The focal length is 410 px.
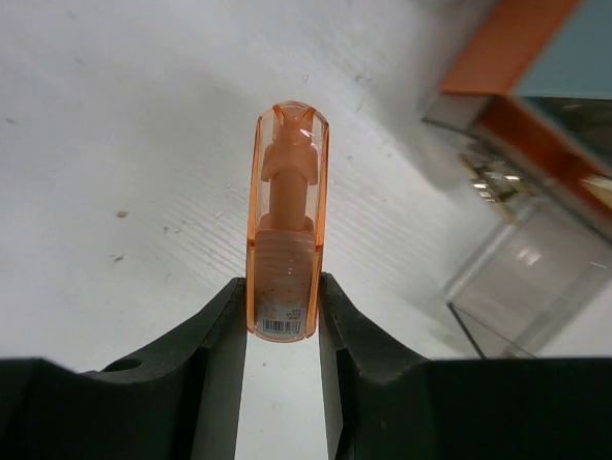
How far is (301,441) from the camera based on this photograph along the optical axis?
0.280 metres

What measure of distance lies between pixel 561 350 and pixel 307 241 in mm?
217

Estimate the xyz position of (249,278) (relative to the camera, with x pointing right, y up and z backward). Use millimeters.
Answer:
(-19, -16, -137)

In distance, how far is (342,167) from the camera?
217 mm

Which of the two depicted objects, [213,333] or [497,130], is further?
[497,130]

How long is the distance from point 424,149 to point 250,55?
3.95 inches

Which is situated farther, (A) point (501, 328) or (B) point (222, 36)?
(A) point (501, 328)

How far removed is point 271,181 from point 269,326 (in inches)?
1.89

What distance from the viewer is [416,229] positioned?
230 mm

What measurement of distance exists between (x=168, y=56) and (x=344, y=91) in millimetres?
88

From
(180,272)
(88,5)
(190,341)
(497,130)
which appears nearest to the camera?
(190,341)

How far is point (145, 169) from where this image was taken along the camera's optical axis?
21.5cm

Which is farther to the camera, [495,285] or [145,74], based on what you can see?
[495,285]

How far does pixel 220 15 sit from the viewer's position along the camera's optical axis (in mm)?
192

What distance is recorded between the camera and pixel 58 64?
0.196m

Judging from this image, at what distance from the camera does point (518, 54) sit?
0.142m

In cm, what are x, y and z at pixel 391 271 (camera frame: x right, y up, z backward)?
(5.0, -2.4, -23.9)

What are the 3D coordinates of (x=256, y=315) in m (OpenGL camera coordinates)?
(-0.017, -0.029, -0.137)

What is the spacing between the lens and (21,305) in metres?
0.240

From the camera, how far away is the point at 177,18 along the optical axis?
191 mm

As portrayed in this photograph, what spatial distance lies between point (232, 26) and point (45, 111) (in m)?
0.105

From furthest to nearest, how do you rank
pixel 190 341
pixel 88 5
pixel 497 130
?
pixel 88 5 > pixel 497 130 > pixel 190 341

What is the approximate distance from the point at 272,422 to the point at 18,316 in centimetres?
17.3
